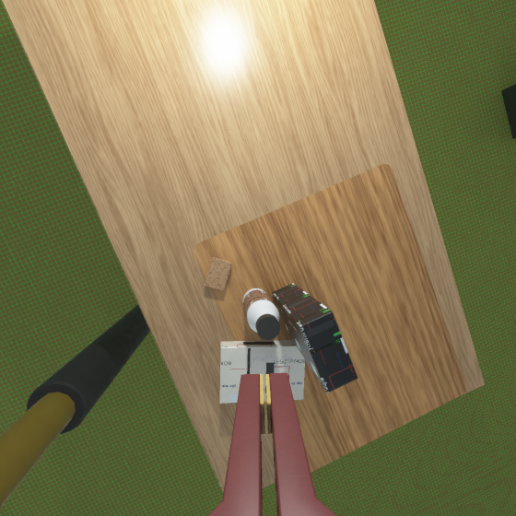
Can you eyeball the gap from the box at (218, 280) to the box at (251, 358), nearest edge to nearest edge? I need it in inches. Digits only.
3.6
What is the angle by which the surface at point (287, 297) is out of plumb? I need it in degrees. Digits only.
0
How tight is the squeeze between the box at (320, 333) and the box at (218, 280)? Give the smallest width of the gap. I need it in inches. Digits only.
3.3
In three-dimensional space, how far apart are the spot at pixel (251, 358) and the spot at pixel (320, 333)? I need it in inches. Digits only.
7.7
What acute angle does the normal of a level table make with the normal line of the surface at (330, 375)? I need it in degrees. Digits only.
0
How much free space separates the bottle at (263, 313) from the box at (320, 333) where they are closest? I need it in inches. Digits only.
0.4
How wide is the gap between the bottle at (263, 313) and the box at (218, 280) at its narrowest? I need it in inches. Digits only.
1.5
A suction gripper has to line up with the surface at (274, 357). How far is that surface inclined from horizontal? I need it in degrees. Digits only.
0
